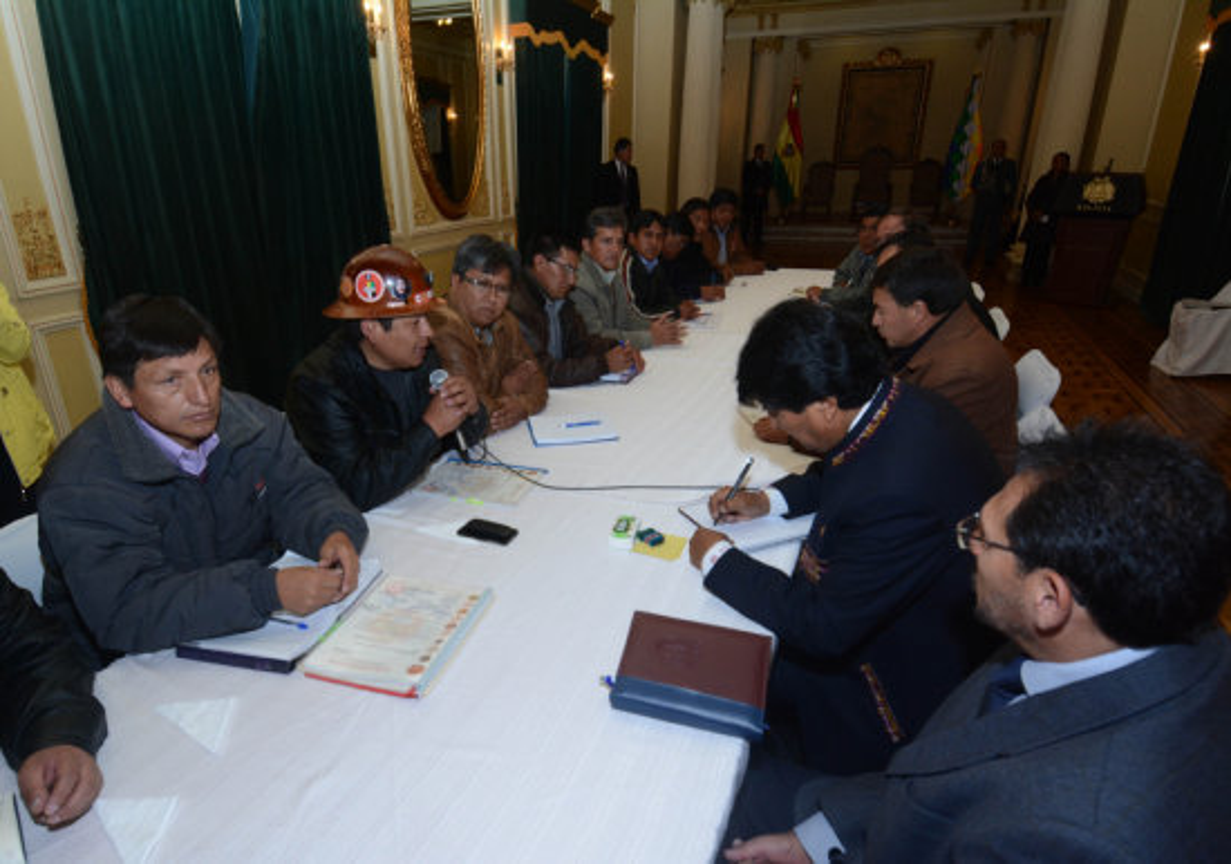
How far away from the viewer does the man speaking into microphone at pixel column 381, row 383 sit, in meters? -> about 2.017 m
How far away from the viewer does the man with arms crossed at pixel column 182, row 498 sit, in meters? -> about 1.483 m
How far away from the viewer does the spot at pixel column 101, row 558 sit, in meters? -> about 1.319 m
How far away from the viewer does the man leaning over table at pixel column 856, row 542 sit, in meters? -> about 1.395 m
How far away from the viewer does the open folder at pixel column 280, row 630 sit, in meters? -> about 1.350 m
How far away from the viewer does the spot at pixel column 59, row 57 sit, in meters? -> about 2.674 m
